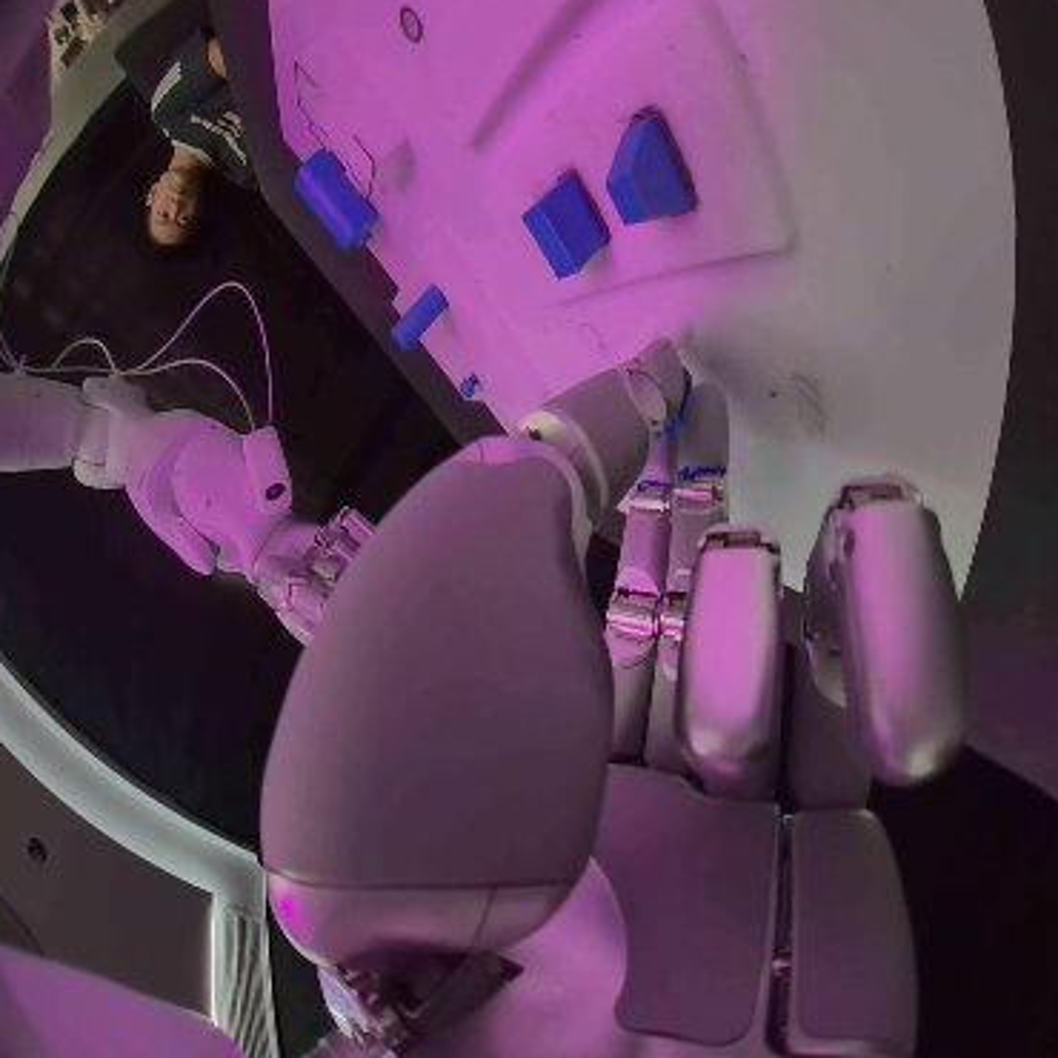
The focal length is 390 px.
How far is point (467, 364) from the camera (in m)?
0.292
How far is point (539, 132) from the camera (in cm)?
9.5
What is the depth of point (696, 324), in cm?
12.6
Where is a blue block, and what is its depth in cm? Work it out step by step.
Pixel: (567, 227)
Endpoints: (547, 192), (587, 261)
Size in the image = √((587 - 547)² + (261 - 192)²) = 80 px
True size ≈ 2.1 cm
Depth = focal length × true size / size in the image = 390 × 2.1 / 80 = 10.2 cm
